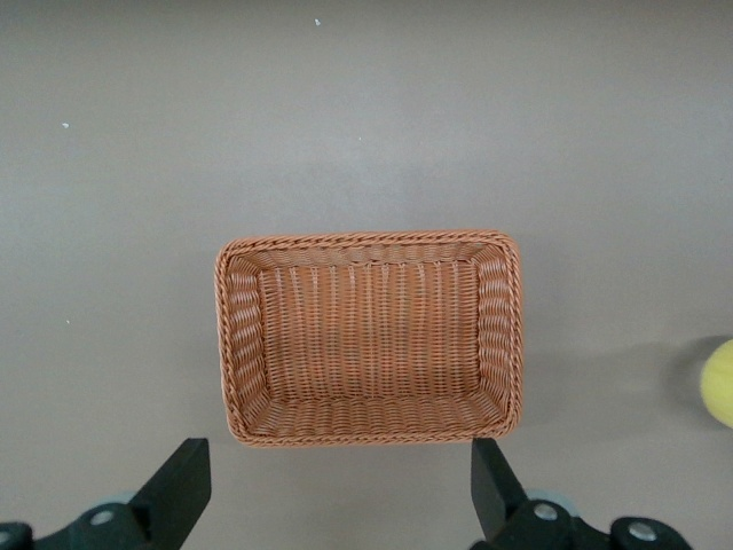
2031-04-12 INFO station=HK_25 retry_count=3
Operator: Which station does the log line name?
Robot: HK_25
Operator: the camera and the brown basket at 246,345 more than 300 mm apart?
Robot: Yes.
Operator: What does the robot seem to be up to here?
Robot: Possibly reaching for the basket
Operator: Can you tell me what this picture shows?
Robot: A rectangular brown wicker basket sits on a plain grey surface between two dark gripper fingers, with part of a yellow round object at the right edge.
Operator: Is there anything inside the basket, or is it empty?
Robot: It's empty.
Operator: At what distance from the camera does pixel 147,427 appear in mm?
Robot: 579
